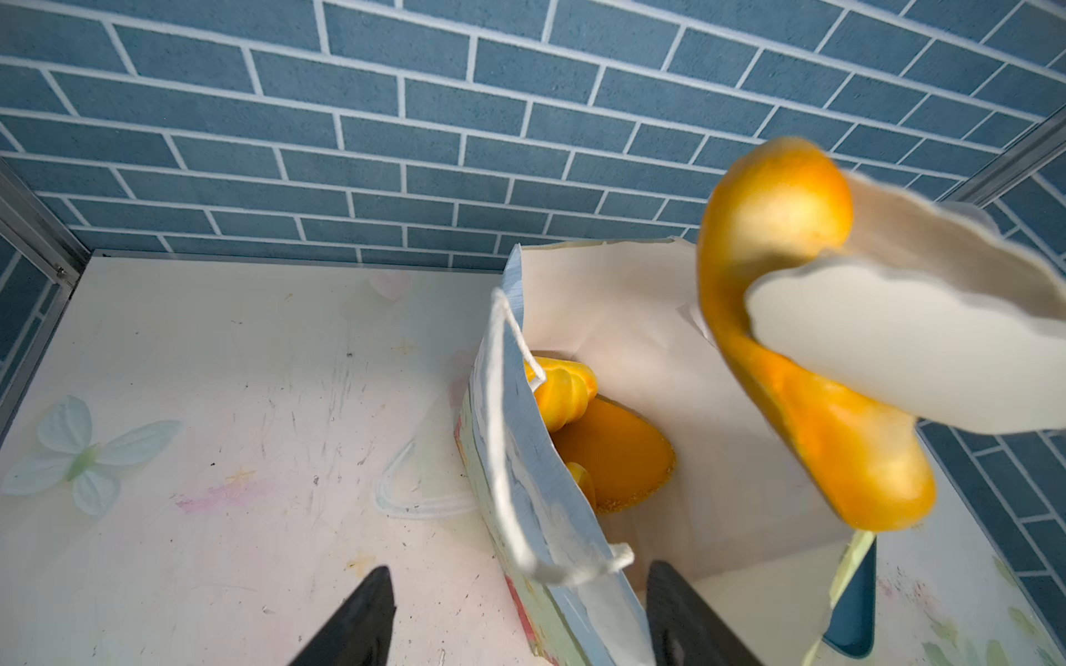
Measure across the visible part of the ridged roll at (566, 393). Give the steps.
Real span ≈ 5.0 cm
Opposite edges: (566, 360), (566, 424)
Apparent span = 424 − 360 = 64 px
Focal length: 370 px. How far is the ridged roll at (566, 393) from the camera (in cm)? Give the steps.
Depth = focal length × real span ÷ apparent span = 370 × 5.0 ÷ 64 = 28.9 cm
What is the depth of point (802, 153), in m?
0.096
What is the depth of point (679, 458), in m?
0.280
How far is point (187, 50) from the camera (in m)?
0.297
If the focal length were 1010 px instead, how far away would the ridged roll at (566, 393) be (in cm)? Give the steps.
Depth = focal length × real span ÷ apparent span = 1010 × 5.0 ÷ 64 = 78.9 cm
